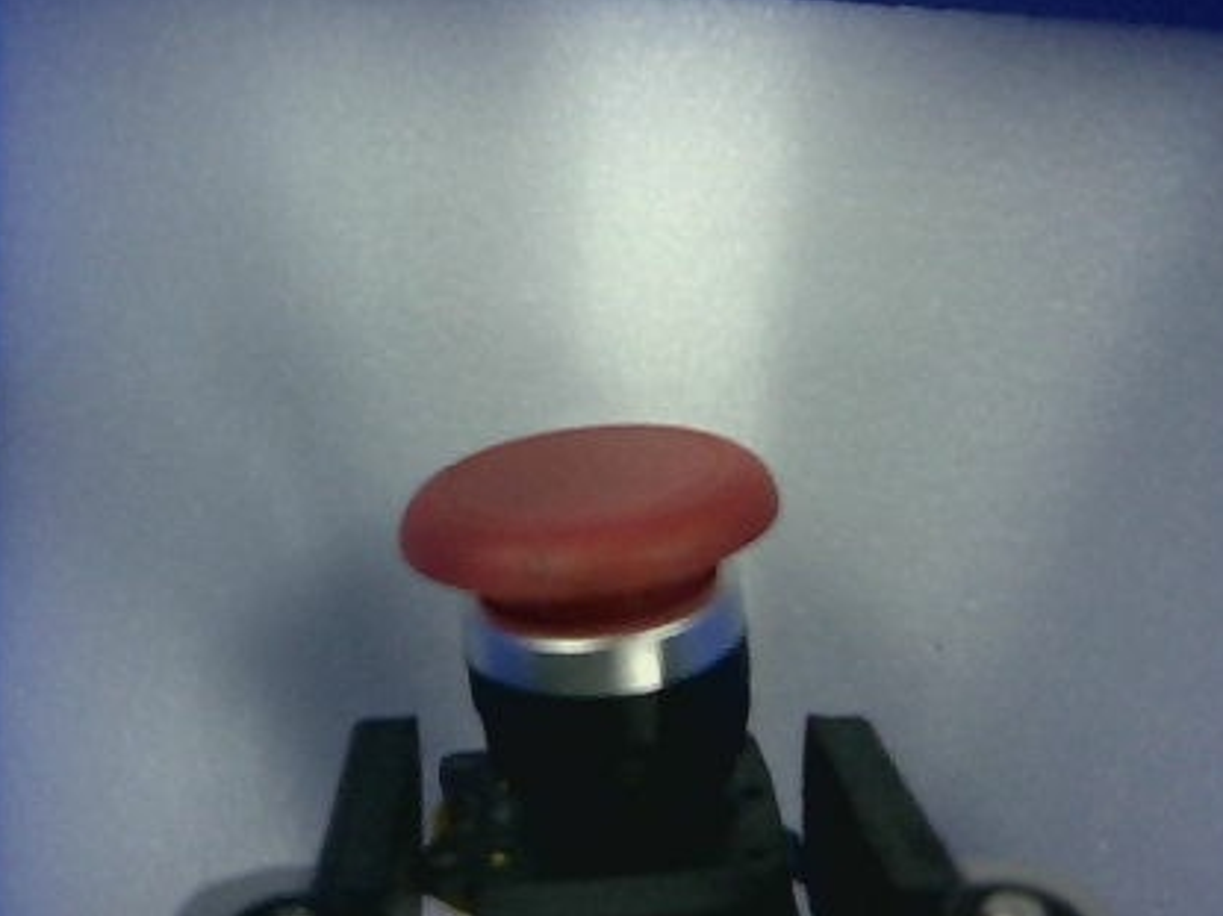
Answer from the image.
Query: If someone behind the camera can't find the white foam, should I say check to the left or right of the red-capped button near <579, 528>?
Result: right
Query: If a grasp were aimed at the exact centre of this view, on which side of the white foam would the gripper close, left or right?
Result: left
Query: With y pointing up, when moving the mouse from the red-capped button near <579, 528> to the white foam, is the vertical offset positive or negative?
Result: positive
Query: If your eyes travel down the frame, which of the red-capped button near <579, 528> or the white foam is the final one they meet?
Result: the red-capped button
